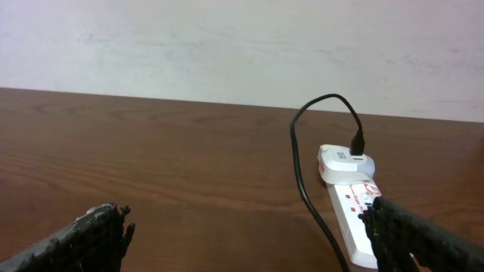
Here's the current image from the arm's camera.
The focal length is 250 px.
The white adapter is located 26.5 centimeters from the end effector's fingertips.
